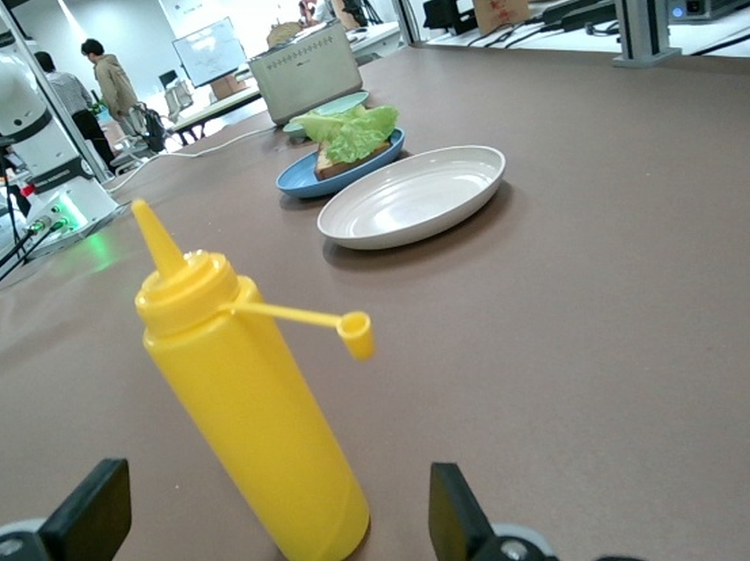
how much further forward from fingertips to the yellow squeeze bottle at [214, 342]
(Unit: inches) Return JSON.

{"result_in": 0.9}

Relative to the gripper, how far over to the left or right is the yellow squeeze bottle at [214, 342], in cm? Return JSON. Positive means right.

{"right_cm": -2.5}

